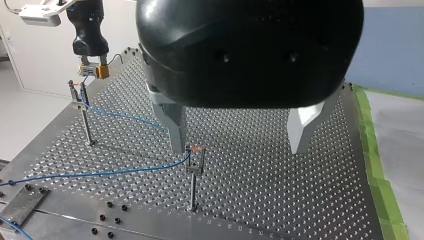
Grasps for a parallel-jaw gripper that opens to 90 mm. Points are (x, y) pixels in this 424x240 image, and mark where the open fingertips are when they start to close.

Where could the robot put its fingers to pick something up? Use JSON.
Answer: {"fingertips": [[180, 168], [209, 150]]}

